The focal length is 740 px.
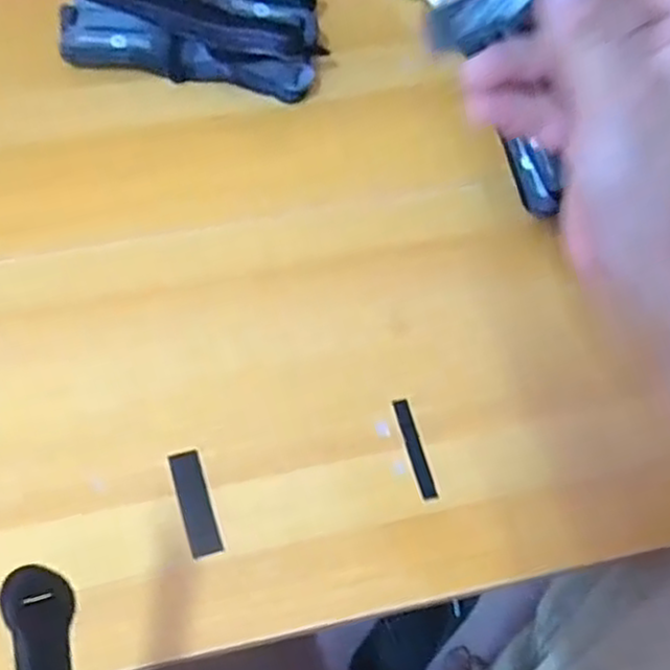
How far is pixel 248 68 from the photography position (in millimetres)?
629

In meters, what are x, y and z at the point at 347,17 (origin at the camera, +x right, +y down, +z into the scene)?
(0.004, -0.260, 0.700)

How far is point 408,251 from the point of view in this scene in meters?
0.537

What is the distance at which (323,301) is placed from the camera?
0.532 m

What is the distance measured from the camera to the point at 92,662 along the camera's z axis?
1.231ft

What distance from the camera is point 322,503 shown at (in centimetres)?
45.6

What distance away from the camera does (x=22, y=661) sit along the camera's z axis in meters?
0.271

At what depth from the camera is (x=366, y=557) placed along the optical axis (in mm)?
453

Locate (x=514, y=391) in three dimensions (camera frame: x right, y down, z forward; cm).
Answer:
(11.3, 4.2, 49.6)

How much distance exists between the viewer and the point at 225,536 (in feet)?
1.418

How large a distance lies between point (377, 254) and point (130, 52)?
271mm

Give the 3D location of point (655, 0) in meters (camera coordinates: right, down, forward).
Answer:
(0.110, -0.112, 0.301)

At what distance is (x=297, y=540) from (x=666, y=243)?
262 mm

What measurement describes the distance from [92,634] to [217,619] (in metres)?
0.073

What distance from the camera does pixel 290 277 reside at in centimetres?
53.7
